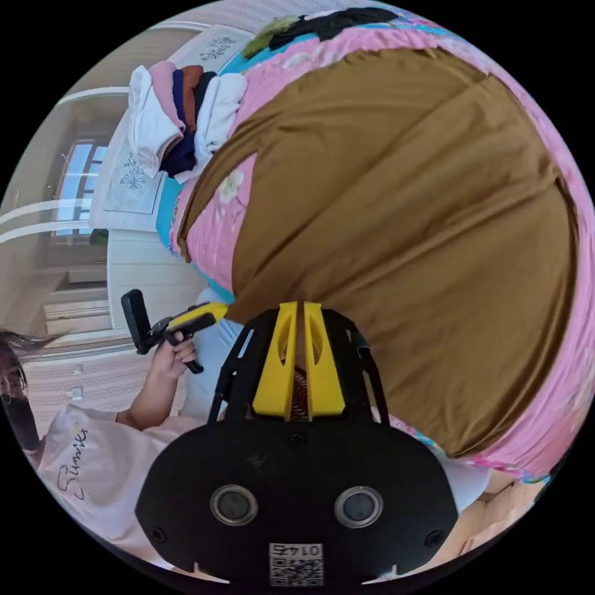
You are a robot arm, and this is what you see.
> depth from camera for the surface at x=213, y=219
A) 0.606 meters B) 0.340 meters
B
> Tell me the distance between the surface at x=275, y=270 and the surface at x=427, y=295.
A) 0.094 meters B) 0.168 meters
B
> Please tell me the depth of the surface at x=427, y=295 as seen from the camera.
A) 0.116 meters B) 0.067 meters
A
> I'd like the distance from the camera to the surface at x=432, y=183.
A) 0.097 meters B) 0.027 meters C) 0.014 meters D) 0.051 meters
A
> So how far away from us is the surface at x=405, y=253 in this picture?
A) 0.125 meters B) 0.069 meters
A
